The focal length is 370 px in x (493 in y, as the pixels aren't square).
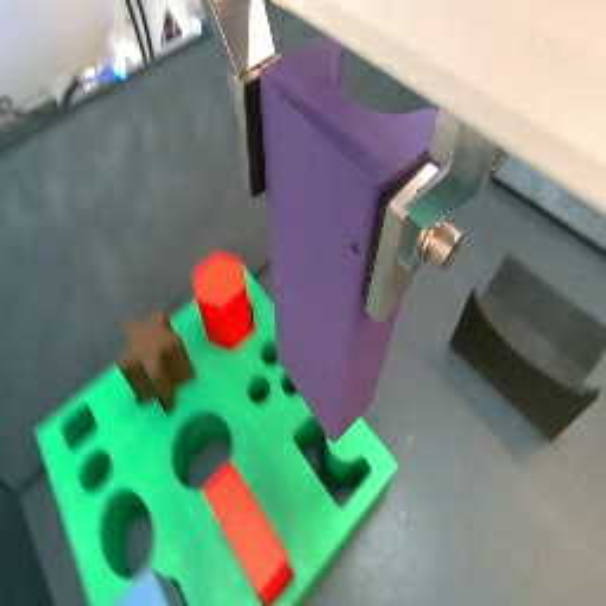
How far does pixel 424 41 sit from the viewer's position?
6.6cm

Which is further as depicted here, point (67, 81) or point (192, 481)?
point (67, 81)

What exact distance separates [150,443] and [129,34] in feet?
1.514

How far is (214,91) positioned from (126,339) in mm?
235

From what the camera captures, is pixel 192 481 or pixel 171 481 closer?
pixel 171 481

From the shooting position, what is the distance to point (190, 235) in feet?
1.393

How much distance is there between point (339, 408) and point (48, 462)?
0.274 metres

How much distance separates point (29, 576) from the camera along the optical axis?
1.026 ft

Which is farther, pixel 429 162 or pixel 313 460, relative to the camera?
pixel 313 460

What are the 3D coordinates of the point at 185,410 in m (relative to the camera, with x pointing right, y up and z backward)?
(-0.100, -0.072, -0.337)

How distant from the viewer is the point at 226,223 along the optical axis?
0.444 meters

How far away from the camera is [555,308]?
40.0 centimetres

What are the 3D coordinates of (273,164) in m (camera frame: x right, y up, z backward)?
(-0.009, 0.042, -0.146)

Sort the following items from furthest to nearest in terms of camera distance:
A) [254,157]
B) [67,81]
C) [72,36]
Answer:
[72,36] > [67,81] > [254,157]

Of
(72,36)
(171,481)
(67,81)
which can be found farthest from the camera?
(72,36)

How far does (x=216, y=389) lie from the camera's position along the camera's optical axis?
346 mm

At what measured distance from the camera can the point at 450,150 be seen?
3.42 inches

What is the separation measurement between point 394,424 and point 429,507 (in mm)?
66

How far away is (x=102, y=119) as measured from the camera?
1.241 feet

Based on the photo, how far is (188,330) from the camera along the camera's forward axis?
37.8 centimetres

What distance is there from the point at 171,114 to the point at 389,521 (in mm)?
386

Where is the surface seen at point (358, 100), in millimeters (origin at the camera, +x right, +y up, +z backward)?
(90, 221, -530)

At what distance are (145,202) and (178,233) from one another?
4.2cm
